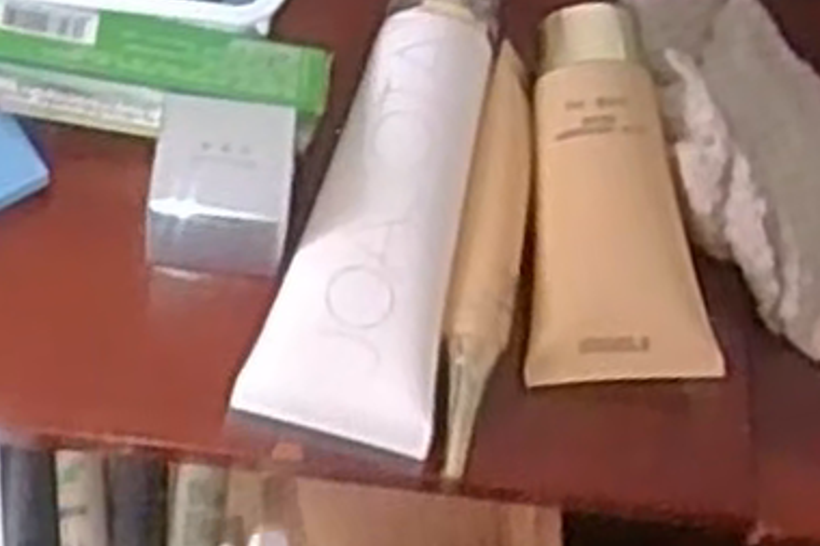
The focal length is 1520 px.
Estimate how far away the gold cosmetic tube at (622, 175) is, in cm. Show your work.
Endpoints: (602, 0), (622, 381)
Physical size ~ 12.7 cm
Size in pixels = sqrt((622 - 602)**2 + (381 - 0)**2) = 382 px
Depth = focal length * physical size / size in pixels = 1520 * 12.7 / 382 = 50.5 cm
